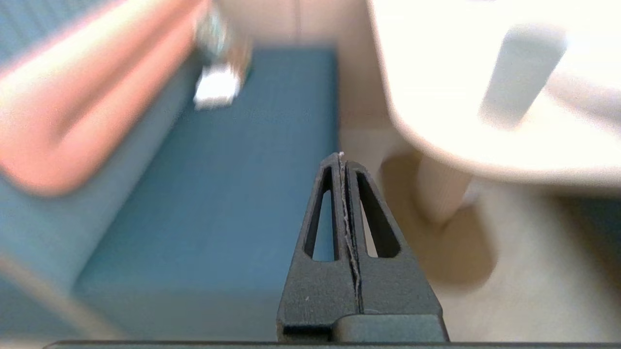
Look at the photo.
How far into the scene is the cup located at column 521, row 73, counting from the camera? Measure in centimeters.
40.5
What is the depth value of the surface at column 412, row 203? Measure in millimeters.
1222
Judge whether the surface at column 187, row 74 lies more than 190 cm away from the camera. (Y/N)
N
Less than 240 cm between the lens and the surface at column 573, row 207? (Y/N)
Y
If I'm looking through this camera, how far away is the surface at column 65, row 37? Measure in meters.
0.586
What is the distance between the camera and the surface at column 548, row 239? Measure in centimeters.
109.6
